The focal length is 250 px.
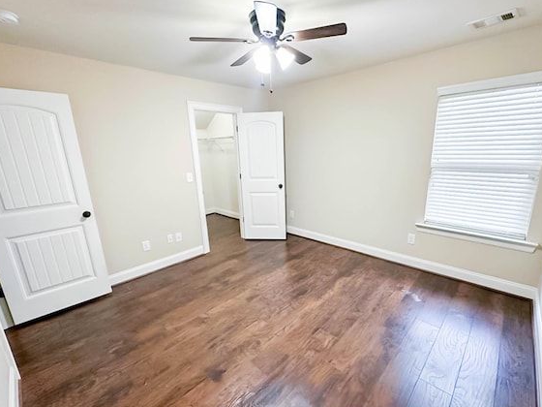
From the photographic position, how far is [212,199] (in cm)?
610

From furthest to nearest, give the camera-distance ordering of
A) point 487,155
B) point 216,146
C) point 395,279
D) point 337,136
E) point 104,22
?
point 216,146 → point 337,136 → point 395,279 → point 487,155 → point 104,22

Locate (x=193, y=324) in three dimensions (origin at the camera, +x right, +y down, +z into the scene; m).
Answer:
(-0.69, 1.09, 2.23)

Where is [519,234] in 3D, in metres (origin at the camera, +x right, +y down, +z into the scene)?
(2.40, 0.30, 2.26)

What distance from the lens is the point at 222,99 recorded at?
3.77m

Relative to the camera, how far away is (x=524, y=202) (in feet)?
7.21

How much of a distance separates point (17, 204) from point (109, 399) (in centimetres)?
184

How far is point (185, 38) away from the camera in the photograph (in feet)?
7.33

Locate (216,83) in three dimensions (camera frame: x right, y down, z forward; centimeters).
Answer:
(-77, -170, 368)

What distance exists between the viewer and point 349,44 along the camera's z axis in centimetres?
236

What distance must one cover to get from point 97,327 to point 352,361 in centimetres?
222

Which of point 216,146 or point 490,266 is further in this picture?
point 216,146

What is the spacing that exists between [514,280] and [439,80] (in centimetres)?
214

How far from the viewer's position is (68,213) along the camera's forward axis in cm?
253

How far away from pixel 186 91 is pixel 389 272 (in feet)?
11.3

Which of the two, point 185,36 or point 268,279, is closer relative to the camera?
point 185,36

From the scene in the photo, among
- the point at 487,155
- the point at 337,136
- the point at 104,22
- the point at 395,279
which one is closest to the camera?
the point at 104,22

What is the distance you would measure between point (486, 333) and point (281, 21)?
9.39ft

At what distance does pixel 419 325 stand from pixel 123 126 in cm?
360

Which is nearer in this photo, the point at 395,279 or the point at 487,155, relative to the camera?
the point at 487,155

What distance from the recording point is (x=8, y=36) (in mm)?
2113

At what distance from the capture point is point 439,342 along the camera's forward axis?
1837 millimetres

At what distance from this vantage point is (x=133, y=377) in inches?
67.8
